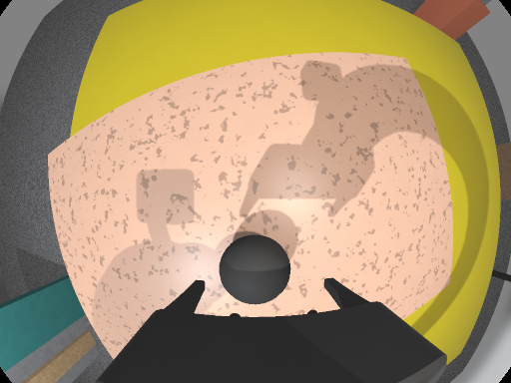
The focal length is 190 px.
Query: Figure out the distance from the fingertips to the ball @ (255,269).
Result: 0.020 m
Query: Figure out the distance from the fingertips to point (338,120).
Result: 0.198 m
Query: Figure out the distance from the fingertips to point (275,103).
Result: 0.188 m
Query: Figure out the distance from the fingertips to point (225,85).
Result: 0.215 m
